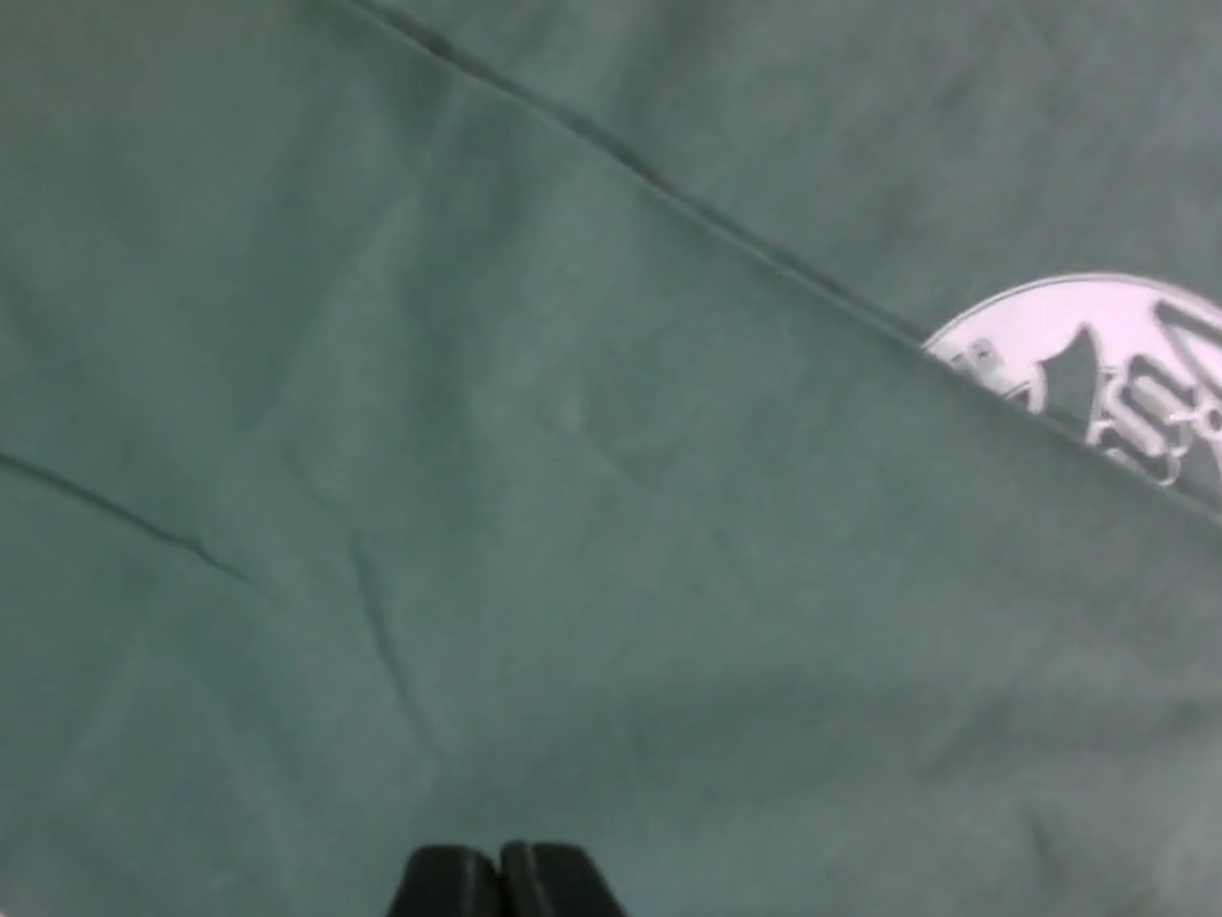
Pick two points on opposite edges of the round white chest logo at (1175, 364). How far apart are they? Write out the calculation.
Physical size ~ 3.3 cm
Edge pixels: (1121, 460), (1211, 302)
Apparent size = sqrt((1211 - 1121)**2 + (460 - 302)**2) = 182 px
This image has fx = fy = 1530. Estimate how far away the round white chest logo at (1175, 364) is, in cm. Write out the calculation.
Depth = focal length * physical size / apparent size = 1530 * 3.3 / 182 = 27.7 cm
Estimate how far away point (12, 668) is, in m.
0.285
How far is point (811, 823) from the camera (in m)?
0.278
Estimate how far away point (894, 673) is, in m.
0.278
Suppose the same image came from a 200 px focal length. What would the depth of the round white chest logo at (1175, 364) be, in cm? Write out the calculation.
Depth = focal length * physical size / apparent size = 200 * 3.3 / 182 = 3.6 cm
